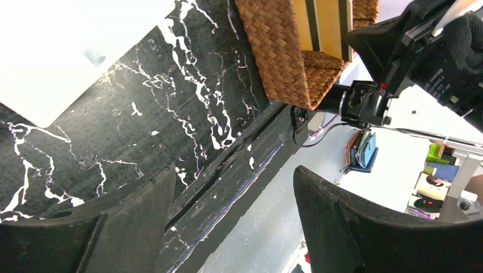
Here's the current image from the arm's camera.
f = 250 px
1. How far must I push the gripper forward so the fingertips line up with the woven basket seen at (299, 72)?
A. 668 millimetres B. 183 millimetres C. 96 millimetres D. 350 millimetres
B.
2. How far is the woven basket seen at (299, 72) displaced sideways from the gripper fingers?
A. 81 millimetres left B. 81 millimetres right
B.
